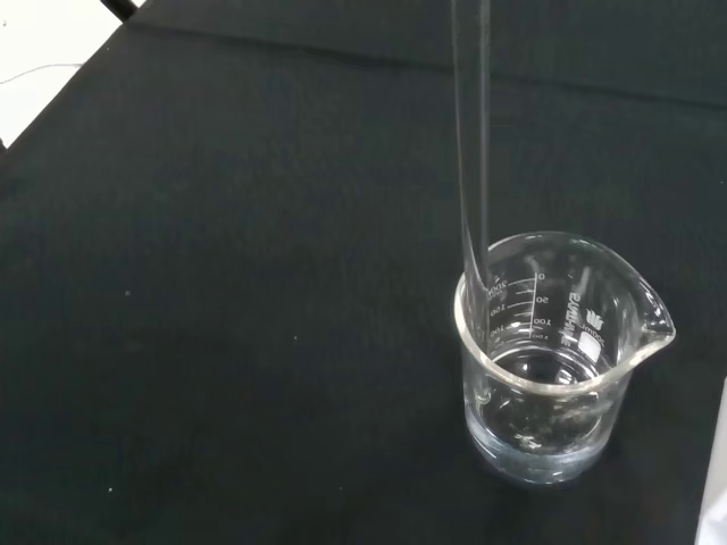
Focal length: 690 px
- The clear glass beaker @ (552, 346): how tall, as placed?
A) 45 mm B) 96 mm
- B
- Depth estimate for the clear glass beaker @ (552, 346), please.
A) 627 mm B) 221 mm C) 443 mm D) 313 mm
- D
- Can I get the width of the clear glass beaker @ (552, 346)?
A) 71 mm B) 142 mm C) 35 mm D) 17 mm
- A
